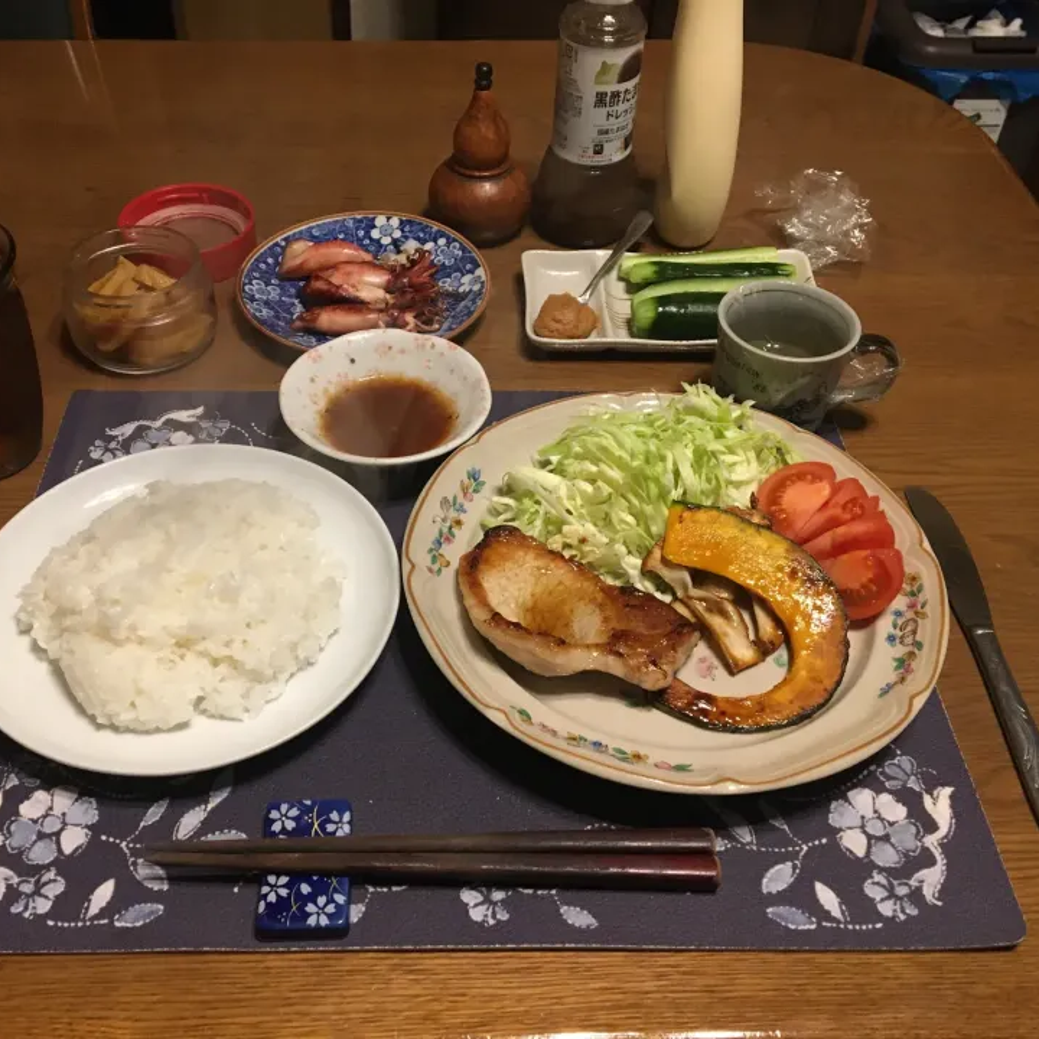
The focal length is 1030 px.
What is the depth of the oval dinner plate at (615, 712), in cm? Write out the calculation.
Endpoints: (405, 592), (947, 592)
Real span ~ 23.9 cm
Apparent span = 947 - 405 = 542 px
Distance = focal length * real span / apparent span = 1030 * 23.9 / 542 = 45.4 cm
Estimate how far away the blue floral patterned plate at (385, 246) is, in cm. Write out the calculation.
Endpoints: (236, 289), (487, 268)
Real span ~ 17.1 cm
Apparent span = sqrt((487 - 236)**2 + (289 - 268)**2) = 252 px
Distance = focal length * real span / apparent span = 1030 * 17.1 / 252 = 69.9 cm
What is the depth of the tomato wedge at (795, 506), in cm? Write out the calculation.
Endpoints: (827, 463), (780, 534)
Real span ~ 4.3 cm
Apparent span = sqrt((827 - 780)**2 + (534 - 463)**2) = 85 px
Distance = focal length * real span / apparent span = 1030 * 4.3 / 85 = 52.1 cm
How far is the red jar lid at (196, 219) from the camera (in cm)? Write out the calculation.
Endpoints: (130, 201), (241, 265)
Real span ~ 9.3 cm
Apparent span = sqrt((241 - 130)**2 + (265 - 201)**2) = 128 px
Distance = focal length * real span / apparent span = 1030 * 9.3 / 128 = 74.8 cm
